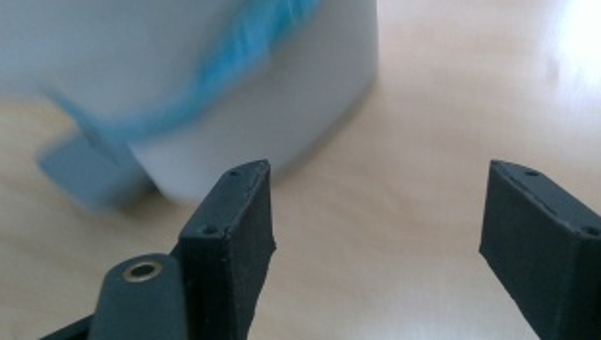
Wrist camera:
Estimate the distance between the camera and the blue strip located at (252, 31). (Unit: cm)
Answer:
16.1 cm
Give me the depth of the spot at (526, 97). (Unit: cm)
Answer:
23.3 cm
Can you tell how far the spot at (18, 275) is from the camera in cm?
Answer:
22.6 cm
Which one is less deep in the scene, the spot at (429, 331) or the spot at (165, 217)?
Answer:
the spot at (429, 331)
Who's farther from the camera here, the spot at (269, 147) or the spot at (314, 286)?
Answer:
the spot at (269, 147)
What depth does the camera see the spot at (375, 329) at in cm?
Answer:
16.4 cm
